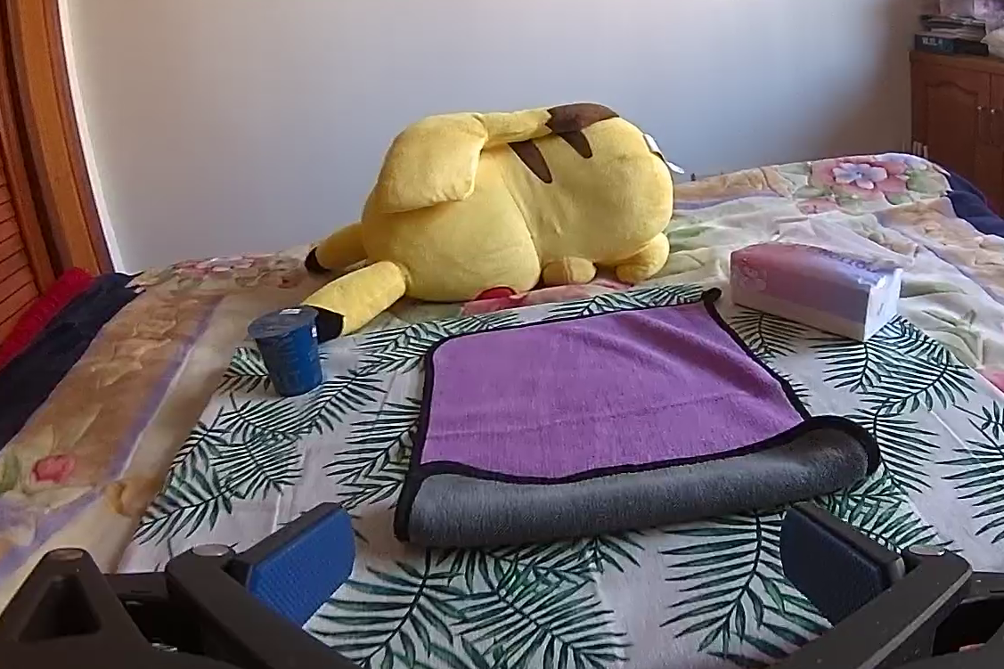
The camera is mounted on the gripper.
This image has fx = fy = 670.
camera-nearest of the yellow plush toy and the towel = the towel
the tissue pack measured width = 77 mm
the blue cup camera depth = 559 mm
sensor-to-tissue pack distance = 590 mm
